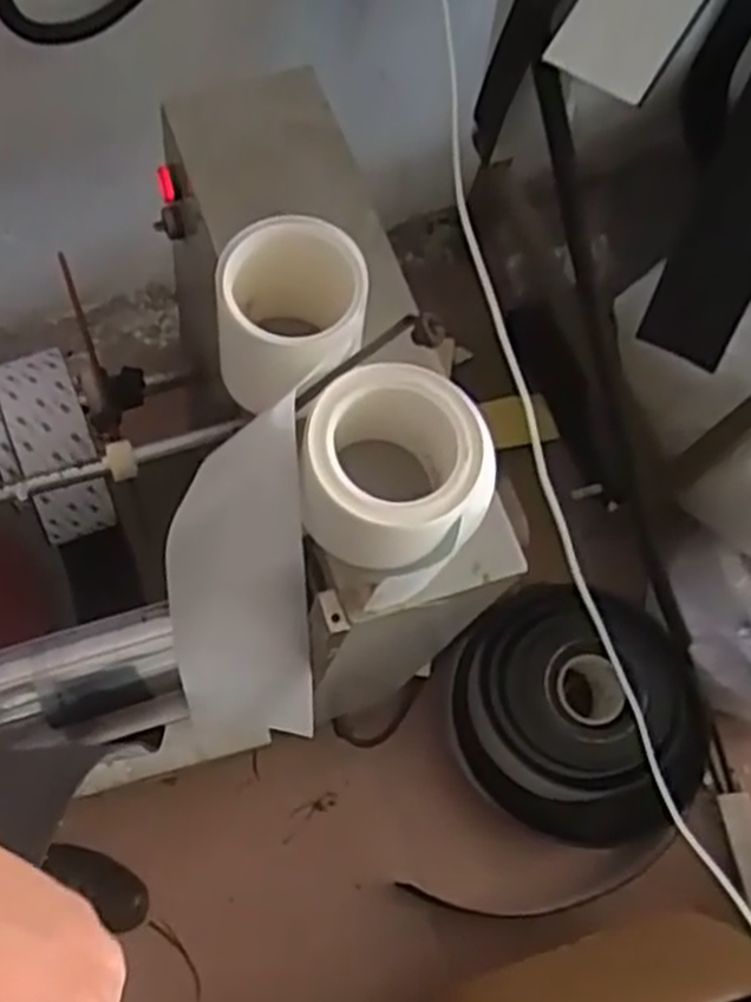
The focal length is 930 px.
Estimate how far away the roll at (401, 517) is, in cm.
59.6
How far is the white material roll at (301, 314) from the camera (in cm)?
60.6
